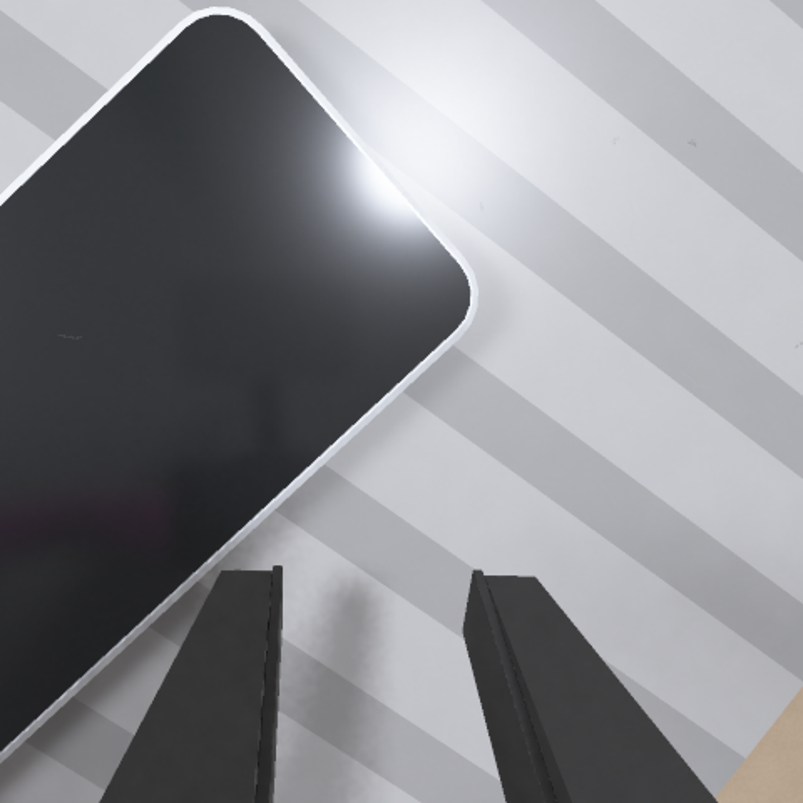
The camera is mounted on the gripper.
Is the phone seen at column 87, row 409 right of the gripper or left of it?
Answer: Left
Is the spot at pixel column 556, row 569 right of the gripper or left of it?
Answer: Right
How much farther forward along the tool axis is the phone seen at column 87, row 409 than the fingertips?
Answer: 4cm
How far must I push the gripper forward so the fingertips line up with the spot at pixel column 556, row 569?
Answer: 4cm
